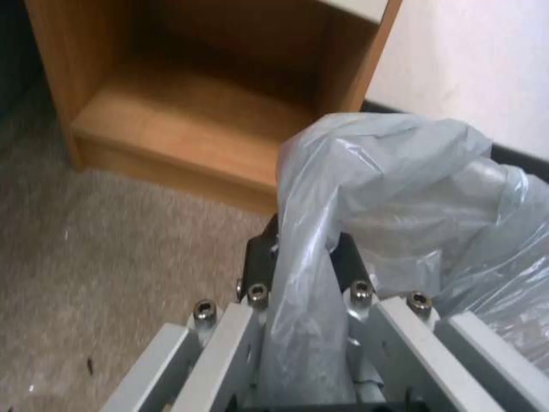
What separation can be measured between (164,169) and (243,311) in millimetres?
385

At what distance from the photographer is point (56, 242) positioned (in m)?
0.366

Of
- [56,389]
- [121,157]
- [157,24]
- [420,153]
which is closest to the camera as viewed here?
[420,153]

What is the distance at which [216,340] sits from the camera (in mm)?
81

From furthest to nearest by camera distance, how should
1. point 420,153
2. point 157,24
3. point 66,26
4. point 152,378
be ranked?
point 157,24, point 66,26, point 420,153, point 152,378

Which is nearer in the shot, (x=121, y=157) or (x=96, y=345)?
(x=96, y=345)

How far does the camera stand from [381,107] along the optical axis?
27.83 inches

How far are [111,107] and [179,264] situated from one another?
21.7cm

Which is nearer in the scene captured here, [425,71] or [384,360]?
[384,360]

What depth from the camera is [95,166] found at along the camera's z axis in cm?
43.6

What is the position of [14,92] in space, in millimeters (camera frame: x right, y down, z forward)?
(-425, -143, 451)

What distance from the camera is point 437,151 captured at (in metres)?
0.122

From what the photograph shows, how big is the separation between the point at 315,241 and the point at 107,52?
1.610 feet

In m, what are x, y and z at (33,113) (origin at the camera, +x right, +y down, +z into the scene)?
(-0.401, -0.119, 0.459)

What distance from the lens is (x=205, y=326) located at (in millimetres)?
94

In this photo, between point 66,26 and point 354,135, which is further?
point 66,26

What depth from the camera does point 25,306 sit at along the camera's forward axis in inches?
12.66

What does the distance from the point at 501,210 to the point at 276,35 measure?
53.2 cm

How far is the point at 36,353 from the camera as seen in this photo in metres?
0.303

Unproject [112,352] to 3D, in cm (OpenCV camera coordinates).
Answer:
(-18.9, 12.6, 32.2)

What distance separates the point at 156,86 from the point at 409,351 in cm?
51.2

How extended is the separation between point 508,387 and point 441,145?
0.080 m

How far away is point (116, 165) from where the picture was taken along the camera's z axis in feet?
1.421
